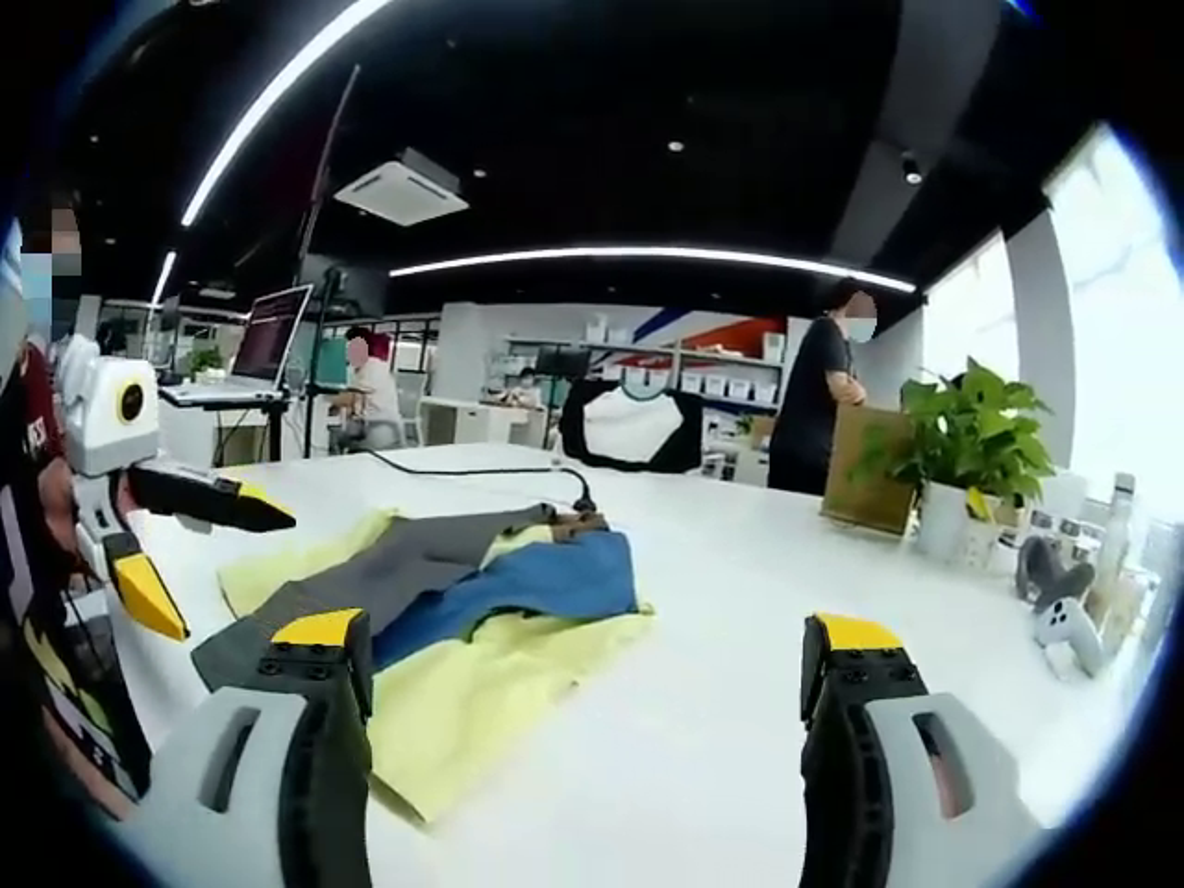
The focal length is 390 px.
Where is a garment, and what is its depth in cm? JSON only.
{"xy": [611, 430], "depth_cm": 123.6}
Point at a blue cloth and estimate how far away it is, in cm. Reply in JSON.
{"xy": [581, 578], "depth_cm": 31.9}
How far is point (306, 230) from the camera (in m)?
0.690
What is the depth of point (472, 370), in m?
6.056
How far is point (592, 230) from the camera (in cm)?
370.7
